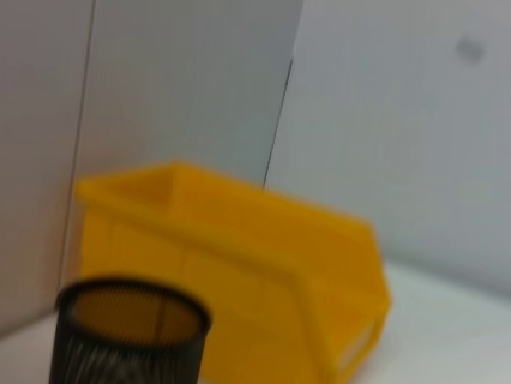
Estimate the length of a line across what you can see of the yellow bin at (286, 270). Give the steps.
True span ≈ 24.1 cm
Edge pixels: (82, 238), (379, 334)
Span in the image = √((379 - 82)² + (334 - 238)²) = 312 px
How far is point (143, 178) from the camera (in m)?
0.597
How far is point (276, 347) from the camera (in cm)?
48.8
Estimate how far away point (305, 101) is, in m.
0.897
